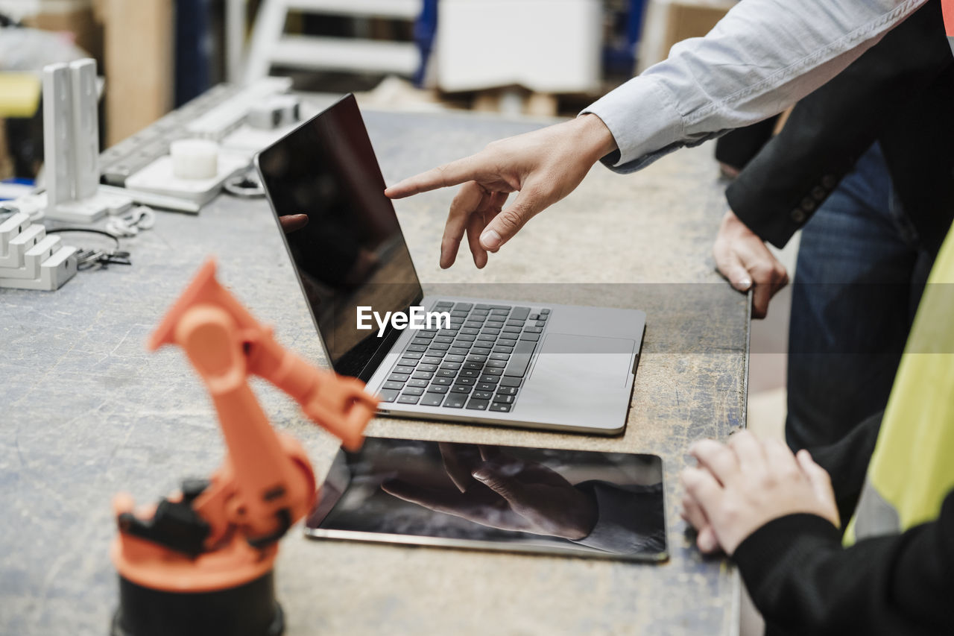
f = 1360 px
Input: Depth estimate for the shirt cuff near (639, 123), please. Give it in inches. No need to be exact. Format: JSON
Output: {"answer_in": 46}
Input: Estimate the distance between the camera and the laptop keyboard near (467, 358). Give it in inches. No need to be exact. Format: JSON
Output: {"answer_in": 44}
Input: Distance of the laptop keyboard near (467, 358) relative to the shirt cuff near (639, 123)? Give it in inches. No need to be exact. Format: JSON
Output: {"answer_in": 10}
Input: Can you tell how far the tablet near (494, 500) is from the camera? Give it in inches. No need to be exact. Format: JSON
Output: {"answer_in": 37}
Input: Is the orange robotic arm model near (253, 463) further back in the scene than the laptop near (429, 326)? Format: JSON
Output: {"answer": false}
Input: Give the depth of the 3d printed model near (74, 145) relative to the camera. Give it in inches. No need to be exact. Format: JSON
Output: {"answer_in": 53}
